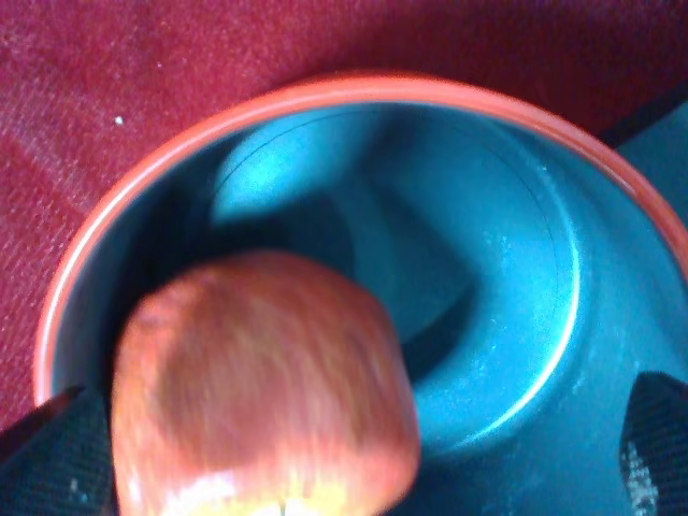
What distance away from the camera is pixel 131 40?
17.9 centimetres

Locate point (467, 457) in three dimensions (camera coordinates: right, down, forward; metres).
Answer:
(0.042, 0.069, 0.223)

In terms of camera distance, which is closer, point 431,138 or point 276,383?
point 276,383

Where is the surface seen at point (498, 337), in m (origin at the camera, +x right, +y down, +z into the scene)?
(0.050, 0.026, 0.211)

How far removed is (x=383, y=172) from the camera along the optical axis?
0.191 m

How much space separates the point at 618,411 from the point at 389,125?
0.102 metres

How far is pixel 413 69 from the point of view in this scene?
0.180 metres

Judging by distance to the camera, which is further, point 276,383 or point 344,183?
point 344,183

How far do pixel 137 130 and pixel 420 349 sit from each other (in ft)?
0.362

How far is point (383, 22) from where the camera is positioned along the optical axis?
17.6 cm

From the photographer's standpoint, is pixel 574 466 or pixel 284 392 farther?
pixel 574 466

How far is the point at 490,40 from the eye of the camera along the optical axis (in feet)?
0.581

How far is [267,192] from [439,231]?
0.053 meters

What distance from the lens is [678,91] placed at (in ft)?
0.580

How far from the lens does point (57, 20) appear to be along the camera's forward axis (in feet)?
0.583

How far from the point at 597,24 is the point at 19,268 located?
18.3 centimetres

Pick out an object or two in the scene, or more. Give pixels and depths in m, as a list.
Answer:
- blurred apple (264, 387): 0.131 m

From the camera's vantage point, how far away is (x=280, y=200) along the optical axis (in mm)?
191
